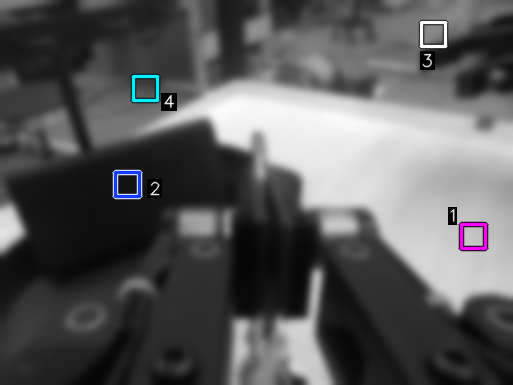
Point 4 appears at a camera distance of 96.9 in.
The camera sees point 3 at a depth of 91.9 in.
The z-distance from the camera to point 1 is 12.9 in.
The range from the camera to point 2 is 12.1 in.
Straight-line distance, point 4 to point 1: 97.9 in.
